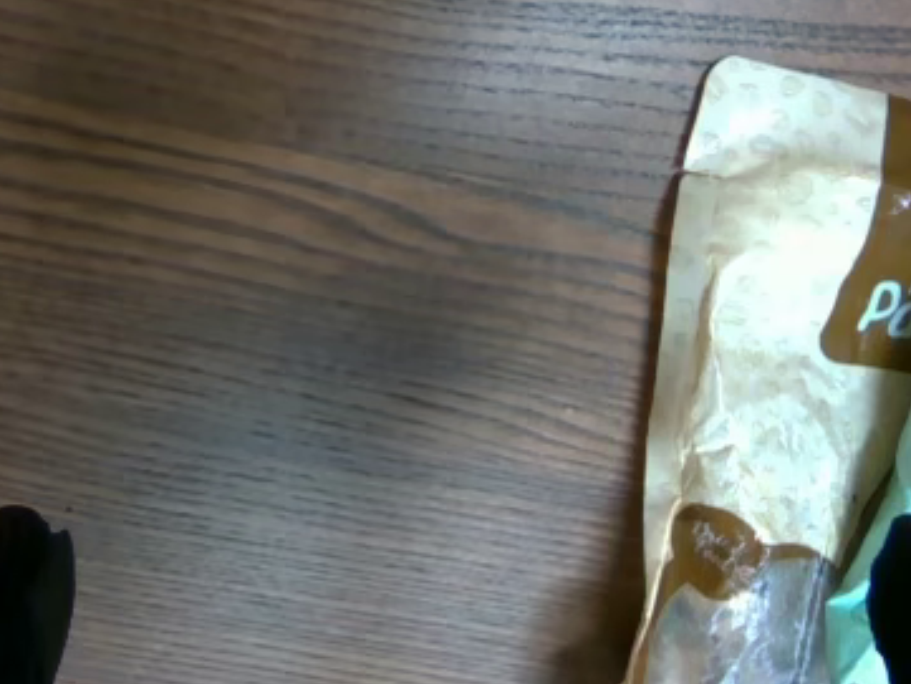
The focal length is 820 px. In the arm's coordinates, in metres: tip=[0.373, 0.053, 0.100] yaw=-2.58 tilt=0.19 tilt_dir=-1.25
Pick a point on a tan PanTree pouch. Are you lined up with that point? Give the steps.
Tan PanTree pouch: at (836, 175)
Spot straight below the gripper: (424, 288)
Gap right in the picture ≈ 0.095 m
Gap up in the picture ≈ 0.030 m
Picture right, in the arm's axes = (cos(yaw), sin(yaw)) = (cos(-2.58), sin(-2.58)) = (-0.846, -0.533)
Picture up, in the arm's axes = (-sin(yaw), cos(yaw)) = (0.533, -0.846)
Move = gap right × picture right + gap up × picture up = 0.095 × (-0.846, -0.533) + 0.030 × (0.533, -0.846) = (-0.064, -0.076) m
Goal = tip + move = (0.373, 0.053) + (-0.064, -0.076) = (0.309, -0.023) m
Length of the move = √((-0.064)² + (-0.076)²) = 0.099 m
Lined up (within 0.02 m)? 0.099 ≥ 0.02, so no
